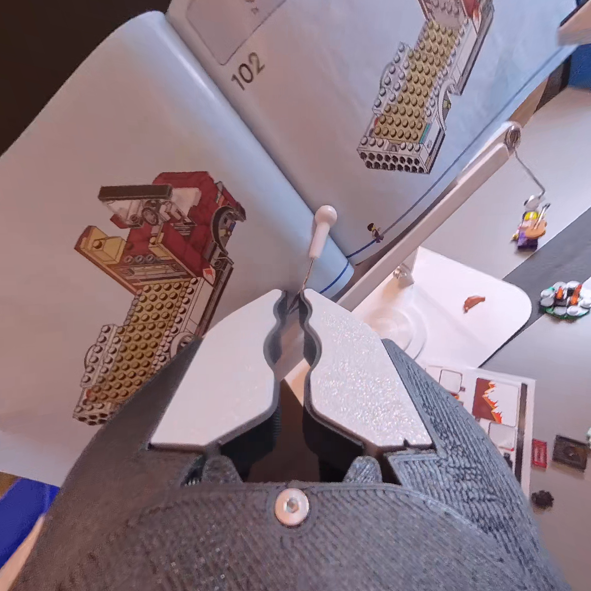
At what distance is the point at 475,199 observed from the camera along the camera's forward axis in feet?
1.165

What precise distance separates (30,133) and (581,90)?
1.824 feet

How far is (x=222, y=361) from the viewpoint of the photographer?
85 mm

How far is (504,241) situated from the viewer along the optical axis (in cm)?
30.4

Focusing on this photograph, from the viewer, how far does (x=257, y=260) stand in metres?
0.126

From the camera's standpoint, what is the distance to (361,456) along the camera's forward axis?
0.060 metres

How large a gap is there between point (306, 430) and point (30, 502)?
0.451 m

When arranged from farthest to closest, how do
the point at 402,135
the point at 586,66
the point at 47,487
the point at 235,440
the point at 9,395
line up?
the point at 586,66 → the point at 47,487 → the point at 402,135 → the point at 9,395 → the point at 235,440

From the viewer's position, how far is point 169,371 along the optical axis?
81 millimetres

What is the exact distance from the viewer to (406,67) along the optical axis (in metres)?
0.136

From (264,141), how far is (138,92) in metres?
0.048

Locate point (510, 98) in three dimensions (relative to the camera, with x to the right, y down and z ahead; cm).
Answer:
(11.7, -10.6, 16.3)

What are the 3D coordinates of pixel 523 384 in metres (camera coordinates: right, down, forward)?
(0.179, 0.071, 0.221)

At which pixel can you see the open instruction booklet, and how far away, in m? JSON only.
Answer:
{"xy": [160, 164], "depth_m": 0.107}

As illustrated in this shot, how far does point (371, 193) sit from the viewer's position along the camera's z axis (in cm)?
14.2

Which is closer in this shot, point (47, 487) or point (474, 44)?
point (474, 44)

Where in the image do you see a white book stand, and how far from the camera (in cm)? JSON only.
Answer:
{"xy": [468, 325], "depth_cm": 26.6}

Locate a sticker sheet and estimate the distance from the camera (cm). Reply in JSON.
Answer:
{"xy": [486, 402], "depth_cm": 22.4}

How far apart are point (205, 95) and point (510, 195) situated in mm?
357

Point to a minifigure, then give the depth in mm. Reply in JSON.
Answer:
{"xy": [530, 227], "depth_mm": 280}

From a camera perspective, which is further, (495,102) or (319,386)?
(495,102)
